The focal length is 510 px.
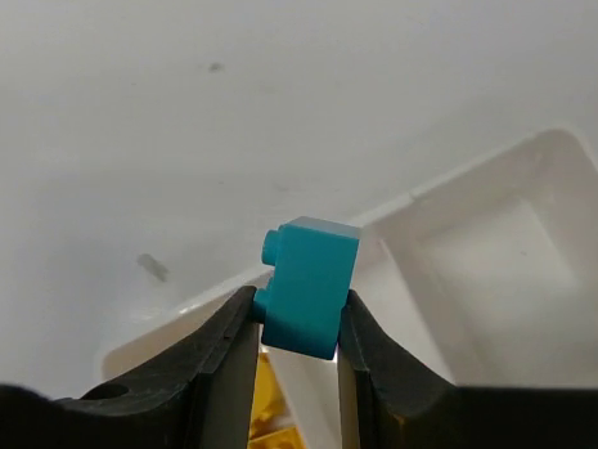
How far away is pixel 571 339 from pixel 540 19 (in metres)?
0.22

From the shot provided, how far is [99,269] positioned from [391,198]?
0.23m

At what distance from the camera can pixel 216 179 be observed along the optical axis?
1.287 feet

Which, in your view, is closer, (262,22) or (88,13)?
(262,22)

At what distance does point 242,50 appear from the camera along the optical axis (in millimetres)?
411

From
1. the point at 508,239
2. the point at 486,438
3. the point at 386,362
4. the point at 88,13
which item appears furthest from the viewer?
the point at 88,13

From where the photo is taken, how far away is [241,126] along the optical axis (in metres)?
0.40

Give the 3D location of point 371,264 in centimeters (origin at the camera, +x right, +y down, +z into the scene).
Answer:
(4.9, 2.7, 34.3)

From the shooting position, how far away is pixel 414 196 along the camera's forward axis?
260 mm

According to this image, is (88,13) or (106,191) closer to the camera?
(106,191)

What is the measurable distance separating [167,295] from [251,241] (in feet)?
0.25

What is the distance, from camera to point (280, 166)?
381 millimetres

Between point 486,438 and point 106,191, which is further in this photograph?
point 106,191

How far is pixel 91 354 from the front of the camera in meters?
0.39

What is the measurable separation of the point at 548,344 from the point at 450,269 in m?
0.08

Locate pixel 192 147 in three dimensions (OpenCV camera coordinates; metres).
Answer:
(-0.084, -0.061, 0.404)

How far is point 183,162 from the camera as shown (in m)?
0.40

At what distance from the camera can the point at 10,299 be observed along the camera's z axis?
0.42m

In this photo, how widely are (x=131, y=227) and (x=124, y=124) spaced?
89 mm

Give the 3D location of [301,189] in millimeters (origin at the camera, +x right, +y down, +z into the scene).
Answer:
(2, -25, 373)

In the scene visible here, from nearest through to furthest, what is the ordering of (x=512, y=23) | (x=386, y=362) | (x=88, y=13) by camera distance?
(x=386, y=362) < (x=512, y=23) < (x=88, y=13)

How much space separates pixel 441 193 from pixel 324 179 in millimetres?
119

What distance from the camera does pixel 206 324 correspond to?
111mm
